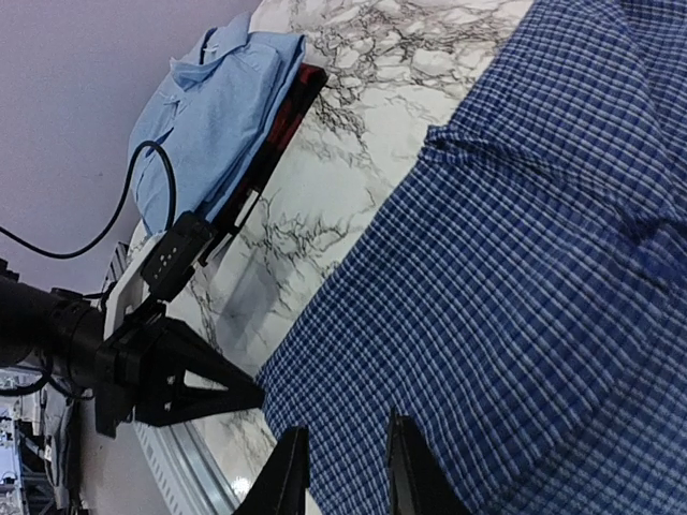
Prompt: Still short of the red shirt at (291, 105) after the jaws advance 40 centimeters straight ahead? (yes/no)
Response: No.

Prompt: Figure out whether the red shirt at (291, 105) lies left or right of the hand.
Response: For the red shirt at (291, 105), it's left.

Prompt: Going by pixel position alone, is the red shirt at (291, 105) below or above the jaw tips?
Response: In the frame, the red shirt at (291, 105) is above the jaw tips.

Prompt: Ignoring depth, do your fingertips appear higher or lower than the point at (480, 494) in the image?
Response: In the image, the fingertips appear higher than the point at (480, 494).

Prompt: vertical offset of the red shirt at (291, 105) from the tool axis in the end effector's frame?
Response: It's 7.1 centimeters up.

